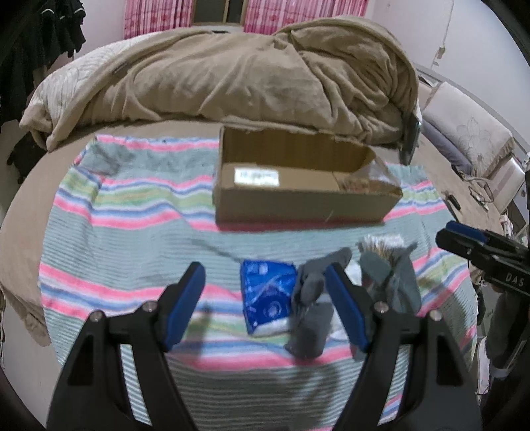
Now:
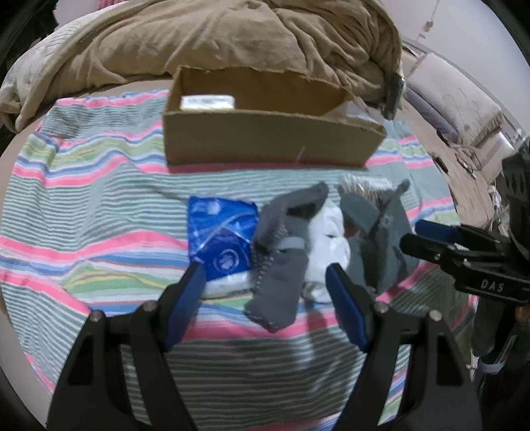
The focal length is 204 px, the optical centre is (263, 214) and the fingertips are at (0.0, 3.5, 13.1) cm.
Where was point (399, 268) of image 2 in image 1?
[405, 311]
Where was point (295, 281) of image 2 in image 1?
[323, 324]
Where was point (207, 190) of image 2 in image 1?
[252, 249]
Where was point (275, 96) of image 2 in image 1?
[306, 156]
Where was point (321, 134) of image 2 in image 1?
[347, 200]
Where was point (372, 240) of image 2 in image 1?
[383, 291]
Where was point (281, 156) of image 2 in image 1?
[313, 217]
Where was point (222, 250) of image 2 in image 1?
[270, 302]
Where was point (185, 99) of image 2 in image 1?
[237, 172]
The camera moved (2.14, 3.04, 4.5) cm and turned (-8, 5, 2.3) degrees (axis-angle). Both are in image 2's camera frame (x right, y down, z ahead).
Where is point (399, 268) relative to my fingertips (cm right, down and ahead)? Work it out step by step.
In image 1: (405, 311)
Lens distortion: too large to triangulate
Depth by eye ≈ 15.1 cm
Right of the camera ≈ 12.5 cm
Down from the camera ≈ 5.0 cm
Offset = (right, down, depth) - fingertips = (12.5, 5.0, 15.1) - (0.0, 3.5, 13.1) = (12.5, 1.5, 2.0) cm
Would the fingertips close on that exact spot? no
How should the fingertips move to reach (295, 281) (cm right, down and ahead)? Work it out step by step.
In image 1: (323, 324)
Lens distortion: too large to triangulate
Depth by eye ≈ 12.5 cm
Right of the camera ≈ 2.0 cm
Down from the camera ≈ 4.3 cm
Offset = (right, down, depth) - fingertips = (2.0, 4.3, 12.5) - (0.0, 3.5, 13.1) = (2.0, 0.8, -0.6) cm
Would the fingertips close on that exact spot? maybe
